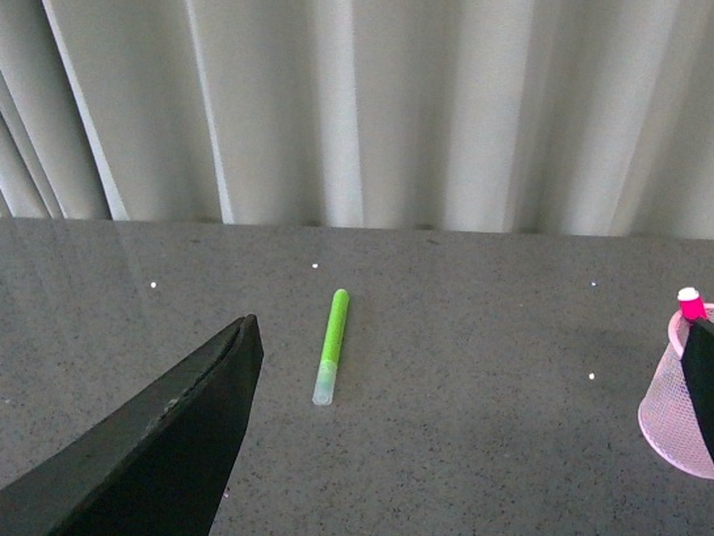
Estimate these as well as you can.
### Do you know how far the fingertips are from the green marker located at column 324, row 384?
Distance is 0.366 m.

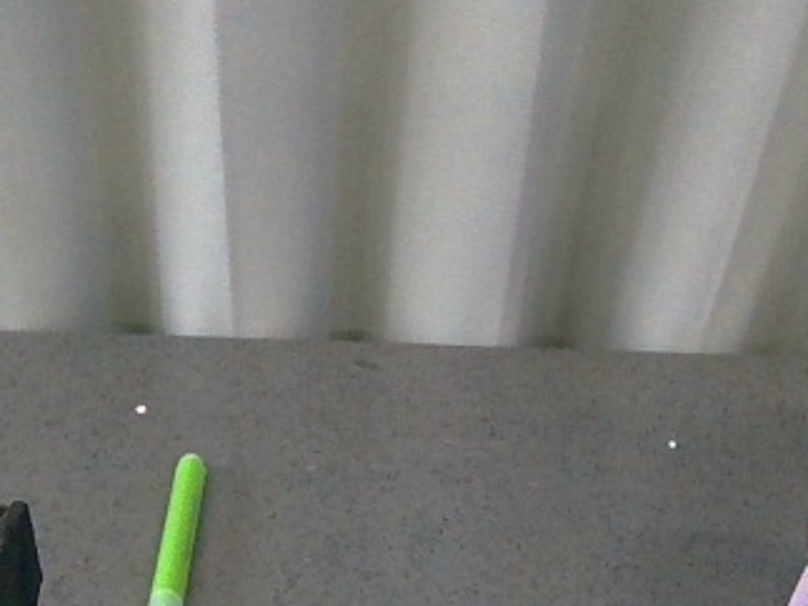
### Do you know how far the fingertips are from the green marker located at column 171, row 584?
Distance is 0.381 m.

